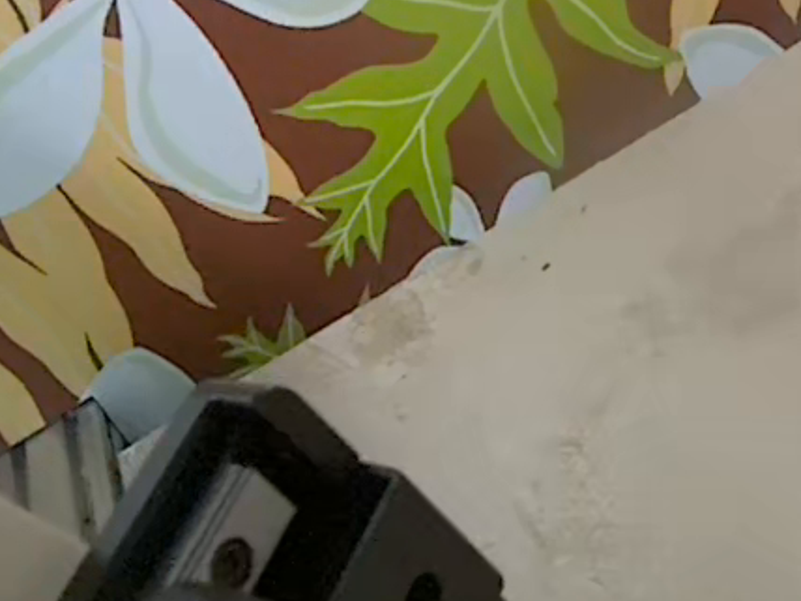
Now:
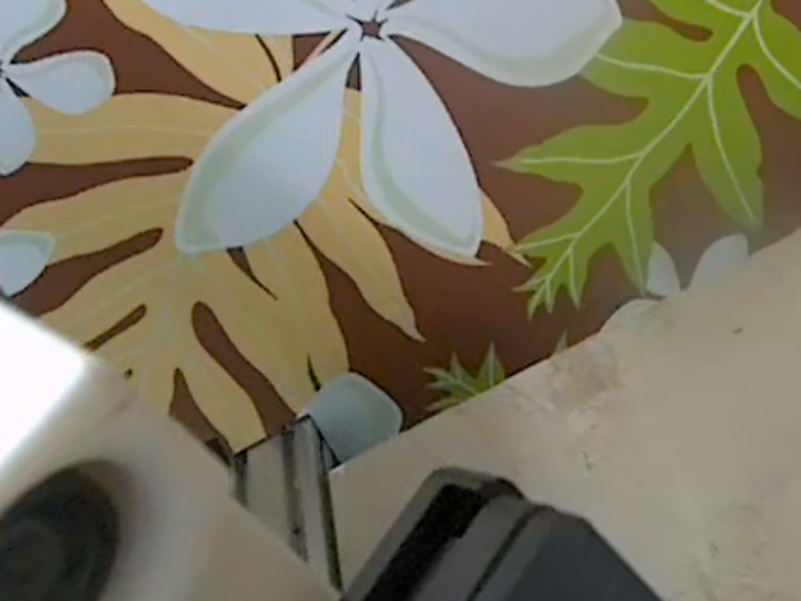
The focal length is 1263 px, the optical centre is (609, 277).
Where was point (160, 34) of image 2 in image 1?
out of view
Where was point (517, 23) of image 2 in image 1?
out of view
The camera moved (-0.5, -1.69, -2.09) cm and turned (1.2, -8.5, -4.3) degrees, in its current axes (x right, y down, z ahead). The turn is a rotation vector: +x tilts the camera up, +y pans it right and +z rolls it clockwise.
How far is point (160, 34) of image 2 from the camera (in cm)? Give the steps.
Same point in image 1: out of view, so can't triangulate
Depth by eye ≈ 61.8 cm
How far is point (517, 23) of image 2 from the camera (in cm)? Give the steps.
Same point in image 1: out of view, so can't triangulate
Depth by eye ≈ 67.1 cm
